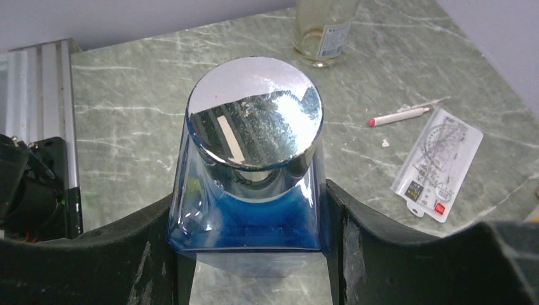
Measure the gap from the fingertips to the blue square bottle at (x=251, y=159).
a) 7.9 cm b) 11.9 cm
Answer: a)
